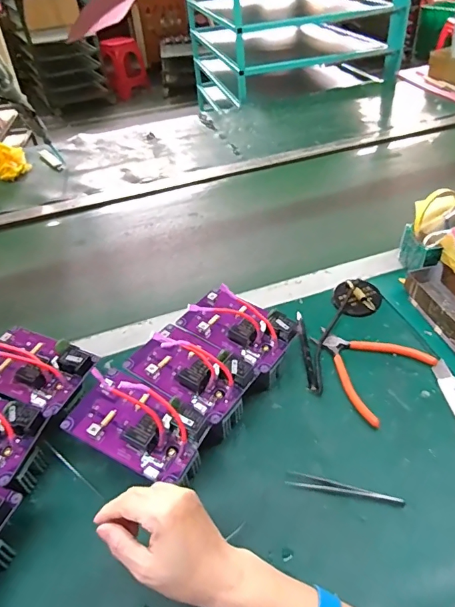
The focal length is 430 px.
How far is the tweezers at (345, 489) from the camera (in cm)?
43.4
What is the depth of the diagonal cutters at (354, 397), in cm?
55.1
